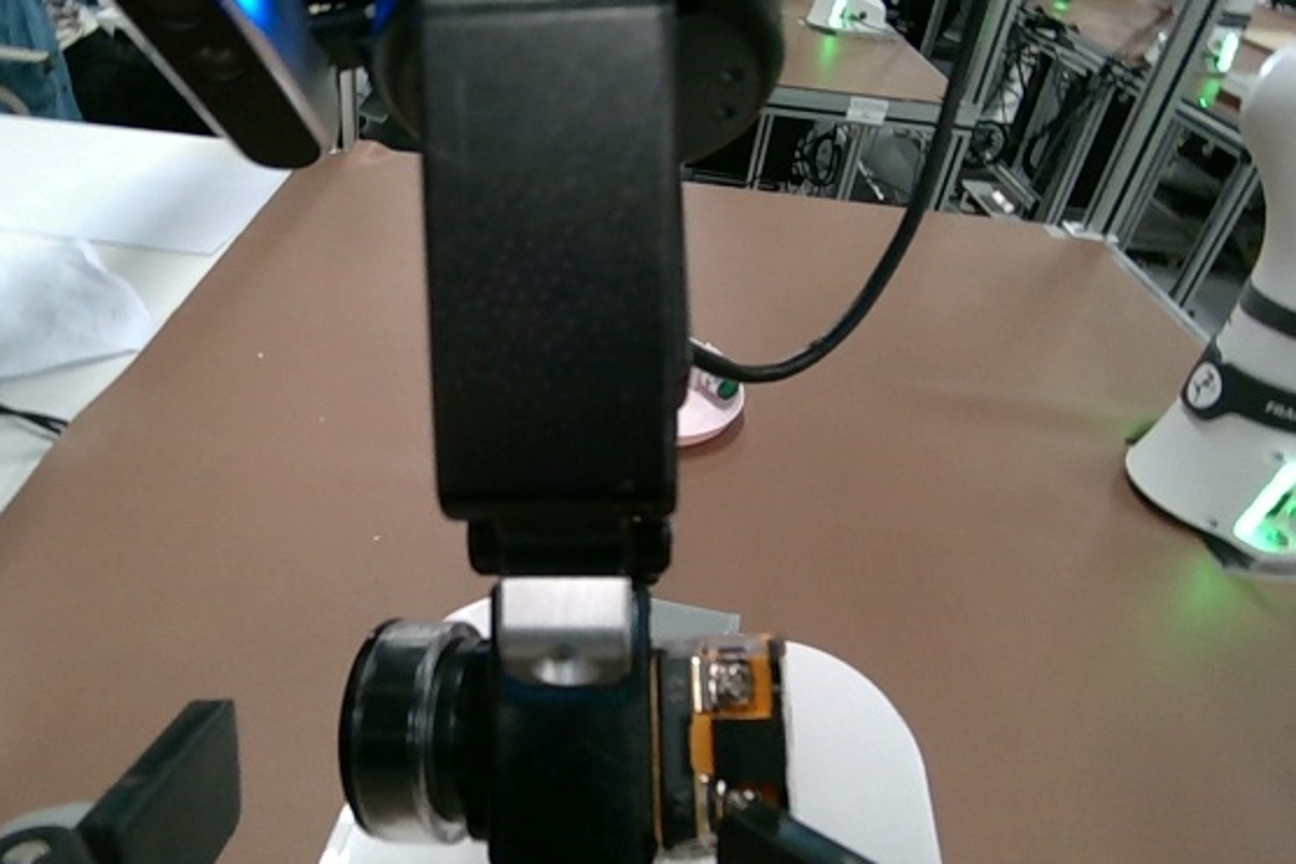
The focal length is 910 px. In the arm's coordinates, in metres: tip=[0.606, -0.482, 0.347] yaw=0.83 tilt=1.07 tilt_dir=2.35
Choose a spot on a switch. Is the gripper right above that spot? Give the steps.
Switch: pixel (576, 739)
Spot straight below the gripper: (501, 784)
Offset right in the picture ≈ 0.014 m
Offset up in the picture ≈ 0.004 m
Picture right, in the arm's axes = (cos(yaw), sin(yaw)) = (cos(0.83), sin(0.83)) = (0.675, 0.738)
Picture up, in the arm's axes = (-sin(yaw), cos(yaw)) = (-0.738, 0.675)
Move = offset right · picture right + offset up · picture up = 0.014 · (0.675, 0.738) + 0.004 · (-0.738, 0.675) = (0.006, 0.013) m
Target = tip + move = (0.606, -0.482) + (0.006, 0.013) = (0.612, -0.469) m
Length of the move = √(0.006² + 0.013²) = 0.014 m
Lined up (within 0.02 m)? 0.014 < 0.02, so yes
